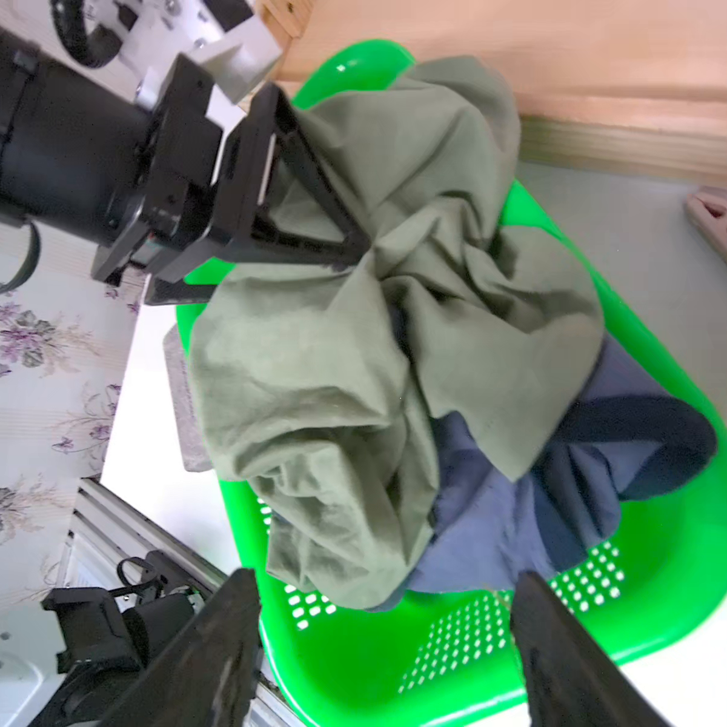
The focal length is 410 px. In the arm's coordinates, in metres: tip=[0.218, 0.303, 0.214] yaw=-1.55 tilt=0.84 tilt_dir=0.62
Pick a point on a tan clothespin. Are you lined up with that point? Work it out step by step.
Tan clothespin: at (718, 213)
Going straight down, the gripper lands at: (515, 522)
Error right in the image ≈ 0.104 m
Error up in the image ≈ 0.160 m
Image right, in the arm's axes = (cos(yaw), sin(yaw)) = (cos(-1.55), sin(-1.55)) = (0.021, -1.000)
Image up, in the arm's axes = (-sin(yaw), cos(yaw)) = (1.000, 0.021)
Move = error right * image right + error up * image up = 0.104 * (0.021, -1.000) + 0.160 * (1.000, 0.021) = (0.162, -0.101) m
Goal = tip + move = (0.218, 0.303) + (0.162, -0.101) = (0.380, 0.202) m
Distance to move = sqrt(0.162^2 + (-0.101)^2) = 0.191 m
Lined up (within 0.02 m)? 0.191 >= 0.02, so no
